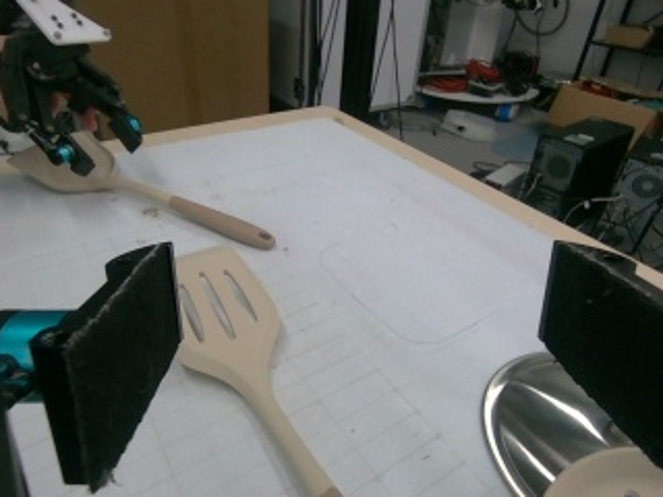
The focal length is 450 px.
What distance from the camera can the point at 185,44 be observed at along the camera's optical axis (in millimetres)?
1760

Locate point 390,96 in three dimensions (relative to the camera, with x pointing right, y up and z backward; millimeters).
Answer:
(320, 834, -2475)

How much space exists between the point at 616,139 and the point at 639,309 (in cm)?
182.9

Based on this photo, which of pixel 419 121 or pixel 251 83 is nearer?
pixel 251 83

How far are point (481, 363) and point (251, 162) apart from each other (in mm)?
383

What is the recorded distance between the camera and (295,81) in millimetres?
2233

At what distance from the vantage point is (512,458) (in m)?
0.260

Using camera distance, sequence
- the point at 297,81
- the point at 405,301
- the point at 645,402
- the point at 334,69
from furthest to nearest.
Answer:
1. the point at 297,81
2. the point at 334,69
3. the point at 405,301
4. the point at 645,402

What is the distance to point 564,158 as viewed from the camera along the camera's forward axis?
1.551m

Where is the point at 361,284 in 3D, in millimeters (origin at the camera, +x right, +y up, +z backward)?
(25, -31, -387)

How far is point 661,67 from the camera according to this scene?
2.654m

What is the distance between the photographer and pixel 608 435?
0.886 feet

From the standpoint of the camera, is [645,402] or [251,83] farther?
[251,83]

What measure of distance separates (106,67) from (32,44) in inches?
59.55

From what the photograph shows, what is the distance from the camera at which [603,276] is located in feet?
0.268

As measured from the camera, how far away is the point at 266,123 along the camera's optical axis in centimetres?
70.6

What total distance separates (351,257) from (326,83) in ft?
4.734

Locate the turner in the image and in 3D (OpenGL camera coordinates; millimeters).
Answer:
(231, 328), at (-68, -54, -302)
